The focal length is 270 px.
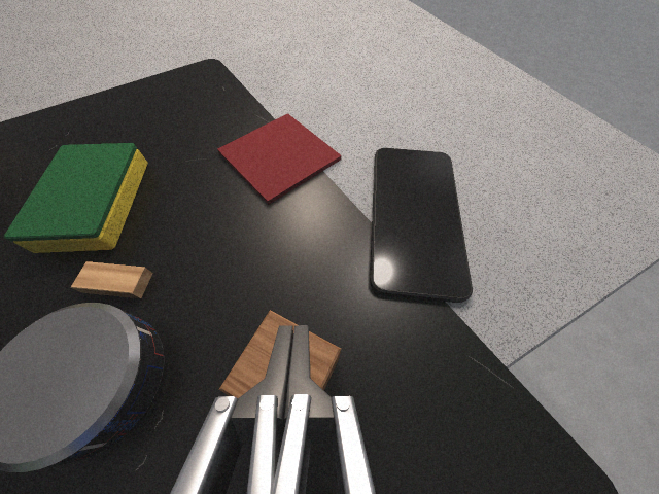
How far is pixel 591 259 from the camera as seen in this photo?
22.7cm

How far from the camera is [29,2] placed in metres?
0.471

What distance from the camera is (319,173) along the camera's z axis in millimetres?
274

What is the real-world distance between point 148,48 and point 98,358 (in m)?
0.445

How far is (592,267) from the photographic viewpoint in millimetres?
224

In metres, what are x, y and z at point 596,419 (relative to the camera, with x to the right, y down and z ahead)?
(0.914, 0.590, 0.935)

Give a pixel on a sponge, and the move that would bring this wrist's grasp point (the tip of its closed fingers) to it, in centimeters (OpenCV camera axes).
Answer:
[80,200], offset (-18.6, -8.2, 9.3)

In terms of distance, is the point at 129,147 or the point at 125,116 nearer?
the point at 129,147

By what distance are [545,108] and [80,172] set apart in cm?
49.7

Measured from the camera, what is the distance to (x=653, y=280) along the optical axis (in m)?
1.195

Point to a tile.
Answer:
(278, 156)

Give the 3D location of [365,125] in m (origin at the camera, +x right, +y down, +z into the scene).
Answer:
(0.041, -0.140, 0.313)

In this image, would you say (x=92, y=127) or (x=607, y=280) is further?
(x=92, y=127)

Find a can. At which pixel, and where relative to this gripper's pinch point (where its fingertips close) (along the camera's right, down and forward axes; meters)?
(75,385), offset (-0.120, 0.030, 0.017)

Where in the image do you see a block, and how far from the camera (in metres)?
[112,280], 0.202 metres

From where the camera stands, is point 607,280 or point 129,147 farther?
point 129,147

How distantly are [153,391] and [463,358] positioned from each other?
203 millimetres

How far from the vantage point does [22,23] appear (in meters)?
0.433

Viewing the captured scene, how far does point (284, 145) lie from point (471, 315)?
0.234 m

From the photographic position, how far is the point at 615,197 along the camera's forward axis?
0.261 metres

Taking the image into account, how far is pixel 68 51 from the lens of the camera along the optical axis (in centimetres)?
38.9

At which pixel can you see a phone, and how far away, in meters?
(417, 227), 0.232 meters
